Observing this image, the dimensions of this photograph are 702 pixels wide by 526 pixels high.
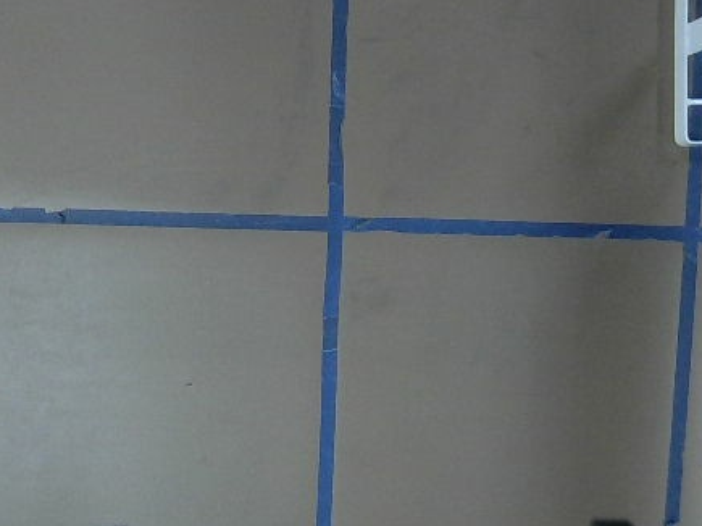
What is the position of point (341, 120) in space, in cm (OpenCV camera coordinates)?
(-0.6, -9.3, 48.5)

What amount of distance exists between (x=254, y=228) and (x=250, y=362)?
0.088 metres

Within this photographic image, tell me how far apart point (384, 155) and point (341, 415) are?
6.85 inches

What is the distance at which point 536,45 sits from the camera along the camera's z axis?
0.492 meters

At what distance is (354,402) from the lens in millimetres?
497

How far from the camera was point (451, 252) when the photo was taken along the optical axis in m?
0.496

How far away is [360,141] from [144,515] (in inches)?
11.29

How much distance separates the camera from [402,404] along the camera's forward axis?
49.9 cm

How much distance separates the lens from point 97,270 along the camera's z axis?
0.478m

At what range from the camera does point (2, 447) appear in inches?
18.90

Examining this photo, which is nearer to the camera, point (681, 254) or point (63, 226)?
point (63, 226)

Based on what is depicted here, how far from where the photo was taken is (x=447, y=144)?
49.2 centimetres

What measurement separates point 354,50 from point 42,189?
0.220 metres

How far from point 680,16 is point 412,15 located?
171mm

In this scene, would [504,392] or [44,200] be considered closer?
[44,200]

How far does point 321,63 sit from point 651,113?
0.714 ft

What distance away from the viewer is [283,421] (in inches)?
19.44

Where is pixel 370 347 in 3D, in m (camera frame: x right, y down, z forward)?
(0.013, 0.056, 0.495)

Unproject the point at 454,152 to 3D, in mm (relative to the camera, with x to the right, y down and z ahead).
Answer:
(67, -72, 492)

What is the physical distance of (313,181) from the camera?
1.594 ft
